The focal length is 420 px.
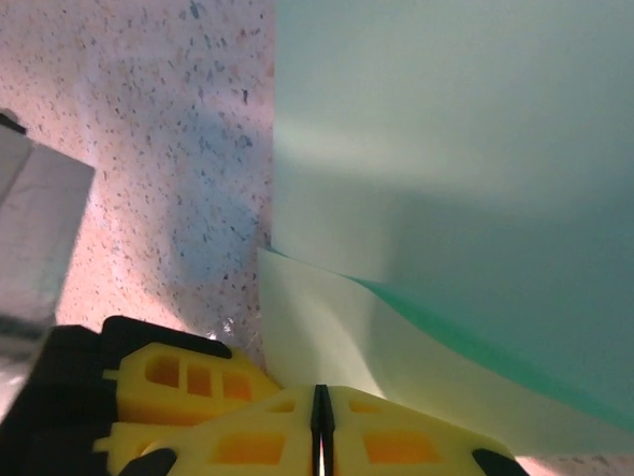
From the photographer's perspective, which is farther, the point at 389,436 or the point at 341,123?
the point at 341,123

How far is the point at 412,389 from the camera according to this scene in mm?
101

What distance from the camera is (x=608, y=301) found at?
68 mm

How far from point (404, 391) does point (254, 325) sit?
0.186ft

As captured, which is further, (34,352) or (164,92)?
(164,92)

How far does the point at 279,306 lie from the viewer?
127mm

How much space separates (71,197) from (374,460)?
6.3cm

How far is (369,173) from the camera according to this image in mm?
93

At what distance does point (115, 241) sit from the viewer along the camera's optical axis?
198 millimetres

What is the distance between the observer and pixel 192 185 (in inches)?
5.54

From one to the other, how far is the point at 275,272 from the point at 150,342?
41 millimetres

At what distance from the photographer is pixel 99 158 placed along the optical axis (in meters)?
0.184

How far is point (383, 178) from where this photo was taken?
0.299 feet

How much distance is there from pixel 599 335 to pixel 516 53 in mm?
49

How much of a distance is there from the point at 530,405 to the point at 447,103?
61mm

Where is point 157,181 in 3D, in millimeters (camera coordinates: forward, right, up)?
(156, -59, 21)

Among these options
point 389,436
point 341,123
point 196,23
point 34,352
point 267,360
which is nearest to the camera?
point 34,352

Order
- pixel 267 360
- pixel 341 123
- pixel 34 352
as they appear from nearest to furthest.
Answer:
pixel 34 352, pixel 341 123, pixel 267 360

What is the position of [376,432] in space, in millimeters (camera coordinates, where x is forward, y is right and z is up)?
(68, 10, -32)

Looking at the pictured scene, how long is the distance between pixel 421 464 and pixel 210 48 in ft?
0.367

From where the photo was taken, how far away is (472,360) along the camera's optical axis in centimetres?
8.8

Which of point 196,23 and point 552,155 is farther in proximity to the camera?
point 196,23

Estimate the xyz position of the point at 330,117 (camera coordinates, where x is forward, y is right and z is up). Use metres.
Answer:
(0.096, 0.003, 0.027)
